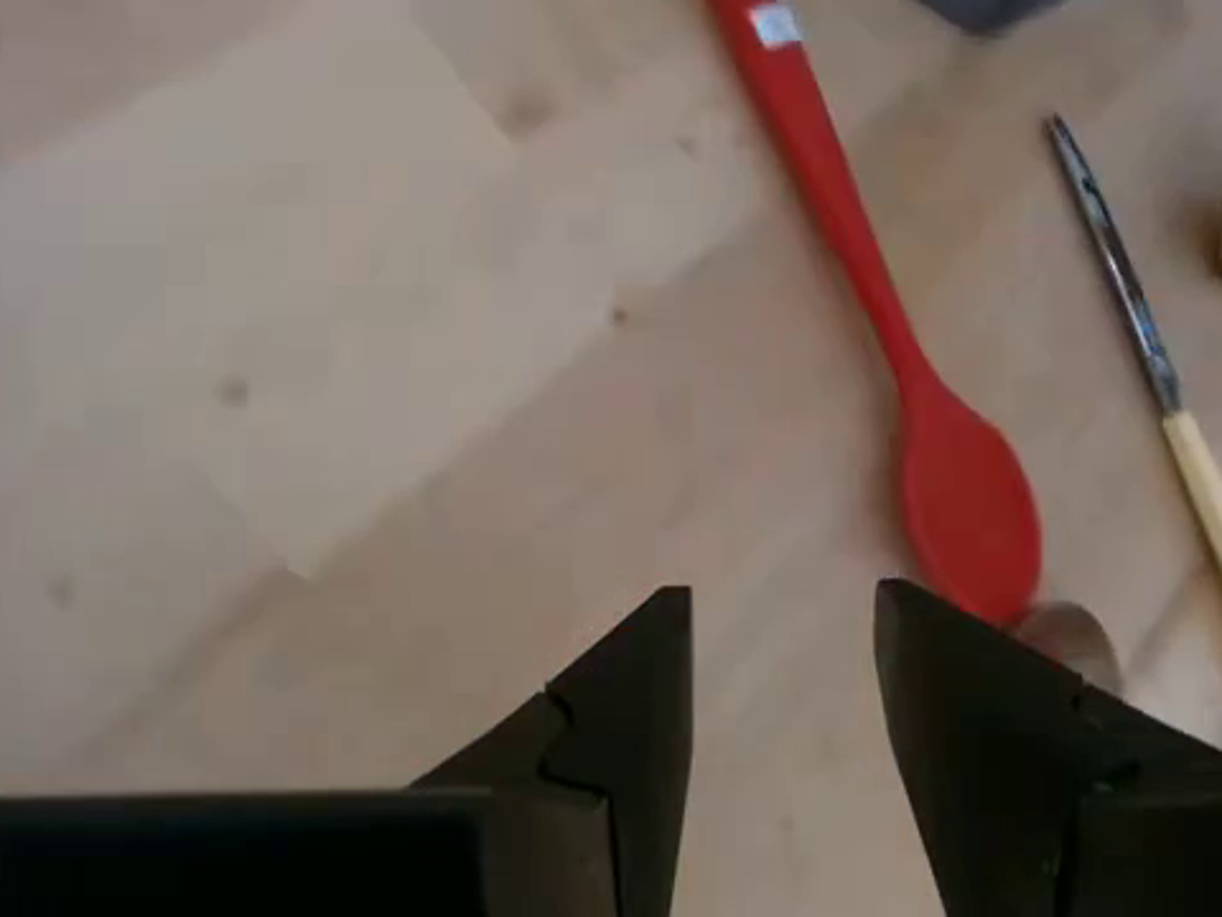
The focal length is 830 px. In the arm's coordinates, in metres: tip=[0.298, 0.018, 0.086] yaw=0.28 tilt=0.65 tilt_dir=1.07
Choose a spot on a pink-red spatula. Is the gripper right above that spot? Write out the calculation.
Pink-red spatula: pixel (963, 485)
Where the gripper would land: (563, 583)
Gap right in the image ≈ 0.108 m
Gap up in the image ≈ 0.024 m
Image right, in the arm's axes = (cos(yaw), sin(yaw)) = (cos(0.28), sin(0.28)) = (0.961, 0.276)
Image up, in the arm's axes = (-sin(yaw), cos(yaw)) = (-0.276, 0.961)
Move = gap right × image right + gap up × image up = 0.108 × (0.961, 0.276) + 0.024 × (-0.276, 0.961) = (0.097, 0.053) m
Target = tip + move = (0.298, 0.018) + (0.097, 0.053) = (0.395, 0.071) m
Distance to move = √(0.097² + 0.053²) = 0.111 m
Lined up (within 0.02 m)? 0.111 ≥ 0.02, so no
